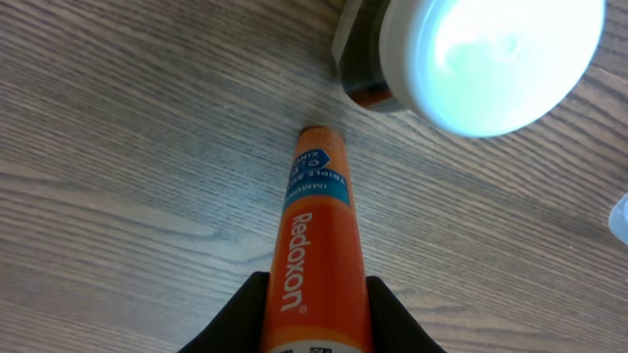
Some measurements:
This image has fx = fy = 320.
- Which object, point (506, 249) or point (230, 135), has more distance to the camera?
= point (506, 249)
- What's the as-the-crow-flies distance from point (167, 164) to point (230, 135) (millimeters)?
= 41
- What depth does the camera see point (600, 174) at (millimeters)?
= 179
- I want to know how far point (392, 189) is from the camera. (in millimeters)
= 184
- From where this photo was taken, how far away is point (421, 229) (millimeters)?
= 196
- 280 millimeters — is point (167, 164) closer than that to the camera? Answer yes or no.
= Yes
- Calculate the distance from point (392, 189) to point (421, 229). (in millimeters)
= 35
